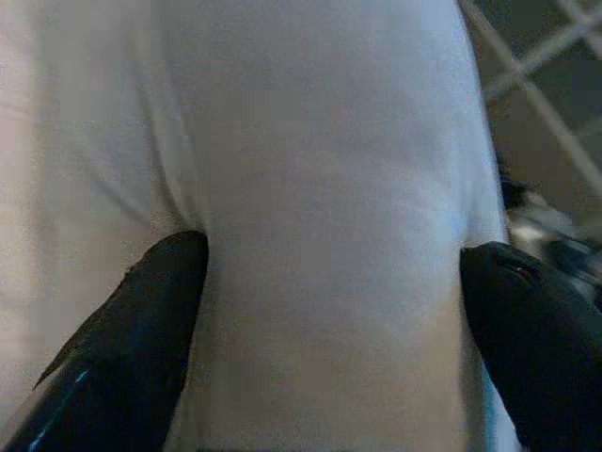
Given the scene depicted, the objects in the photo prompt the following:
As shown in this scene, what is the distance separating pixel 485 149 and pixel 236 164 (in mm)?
71

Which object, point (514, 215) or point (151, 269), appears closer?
point (151, 269)

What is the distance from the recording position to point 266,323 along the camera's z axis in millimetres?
75

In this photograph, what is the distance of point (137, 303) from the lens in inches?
2.67

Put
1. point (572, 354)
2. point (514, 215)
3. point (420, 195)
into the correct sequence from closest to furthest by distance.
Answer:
1. point (572, 354)
2. point (420, 195)
3. point (514, 215)

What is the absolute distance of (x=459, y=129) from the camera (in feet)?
0.320

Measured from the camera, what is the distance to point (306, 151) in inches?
3.25

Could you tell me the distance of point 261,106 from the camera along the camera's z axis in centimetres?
8.6

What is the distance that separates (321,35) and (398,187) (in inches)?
1.55

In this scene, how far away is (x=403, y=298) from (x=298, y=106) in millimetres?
47

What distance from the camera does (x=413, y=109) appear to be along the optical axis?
0.088m

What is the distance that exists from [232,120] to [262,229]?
2.7cm

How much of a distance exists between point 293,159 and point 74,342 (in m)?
0.053

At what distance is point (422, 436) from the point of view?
7.2 cm

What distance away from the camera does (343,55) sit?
0.284 feet

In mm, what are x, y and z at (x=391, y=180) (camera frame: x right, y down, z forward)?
(19, -10, 82)

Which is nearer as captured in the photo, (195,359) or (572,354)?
(572,354)

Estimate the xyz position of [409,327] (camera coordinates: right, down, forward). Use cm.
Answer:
(2.0, 1.9, 7.3)

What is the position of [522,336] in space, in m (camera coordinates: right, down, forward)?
(0.043, 0.022, 0.075)

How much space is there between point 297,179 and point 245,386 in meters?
0.043

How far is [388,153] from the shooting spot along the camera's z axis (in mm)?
83

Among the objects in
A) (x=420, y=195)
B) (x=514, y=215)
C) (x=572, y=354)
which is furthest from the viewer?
(x=514, y=215)
